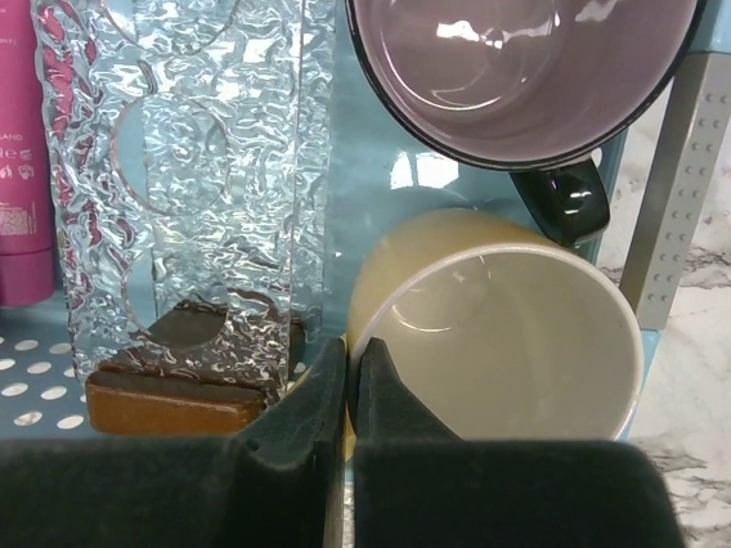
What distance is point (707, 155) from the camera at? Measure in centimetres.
13.5 centimetres
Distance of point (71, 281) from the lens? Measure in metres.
0.157 metres
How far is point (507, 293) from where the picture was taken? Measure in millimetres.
193 millimetres
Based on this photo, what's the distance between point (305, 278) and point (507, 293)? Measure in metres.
0.094 metres
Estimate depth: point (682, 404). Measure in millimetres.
258 millimetres
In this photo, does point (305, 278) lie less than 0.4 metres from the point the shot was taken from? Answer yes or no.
yes
